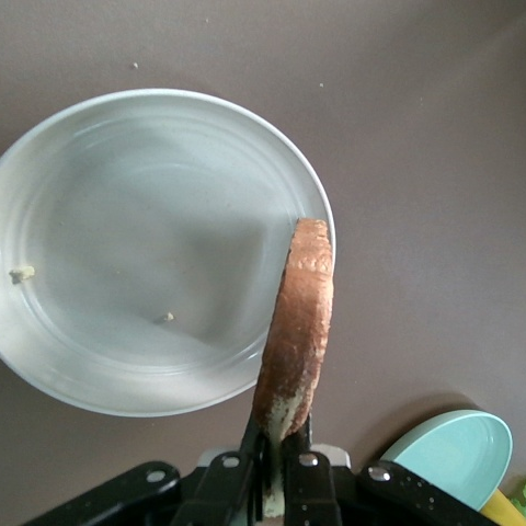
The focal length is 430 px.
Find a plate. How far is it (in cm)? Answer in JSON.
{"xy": [150, 205], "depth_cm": 22.9}
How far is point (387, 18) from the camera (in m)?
0.255
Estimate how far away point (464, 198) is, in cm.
33.5
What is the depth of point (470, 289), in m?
0.381
